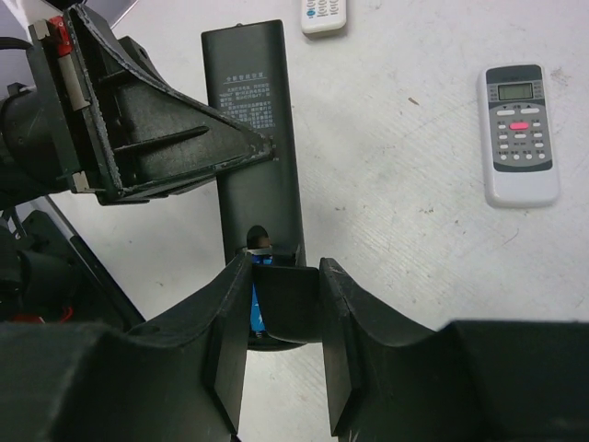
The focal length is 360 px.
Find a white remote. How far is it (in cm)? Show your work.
Location: (322, 16)
Opposite edges: (301, 17), (346, 17)
Size in the image = 346 - 301 = 45 px
Real size ~ 4.9 cm
Depth = focal length * real size / size in the image = 360 * 4.9 / 45 = 39.2 cm
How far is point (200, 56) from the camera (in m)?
0.44
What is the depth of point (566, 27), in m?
0.34
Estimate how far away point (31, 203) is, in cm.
44.5
